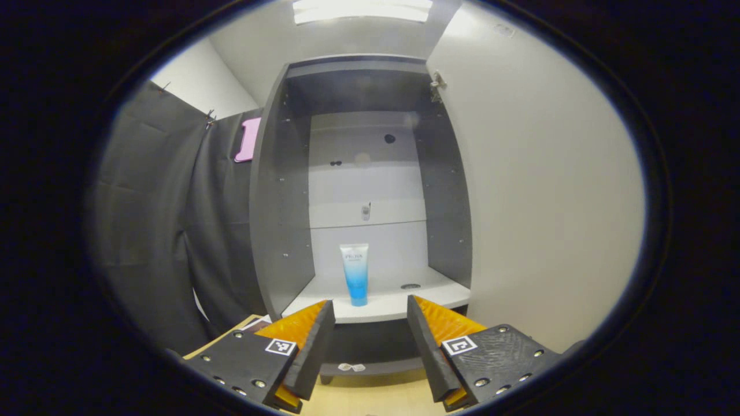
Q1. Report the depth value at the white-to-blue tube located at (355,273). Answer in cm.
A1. About 33.5 centimetres

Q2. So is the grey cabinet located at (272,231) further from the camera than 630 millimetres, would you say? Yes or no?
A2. No

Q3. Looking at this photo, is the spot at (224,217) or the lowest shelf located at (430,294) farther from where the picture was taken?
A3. The spot at (224,217)

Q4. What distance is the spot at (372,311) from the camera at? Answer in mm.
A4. About 295 millimetres

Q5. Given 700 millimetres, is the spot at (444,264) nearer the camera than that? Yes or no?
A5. Yes

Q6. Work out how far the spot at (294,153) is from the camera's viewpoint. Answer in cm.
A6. About 47.2 centimetres

